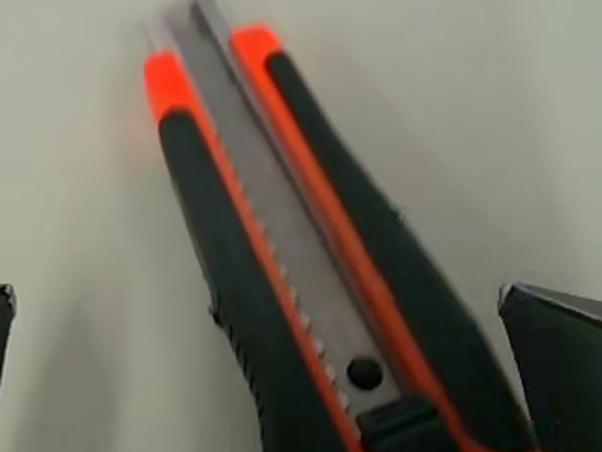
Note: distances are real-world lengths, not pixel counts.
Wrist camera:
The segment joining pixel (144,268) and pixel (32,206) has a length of 2.7 centimetres.
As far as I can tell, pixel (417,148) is 15.3 centimetres from the camera.
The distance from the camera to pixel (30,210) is 13.9 centimetres.
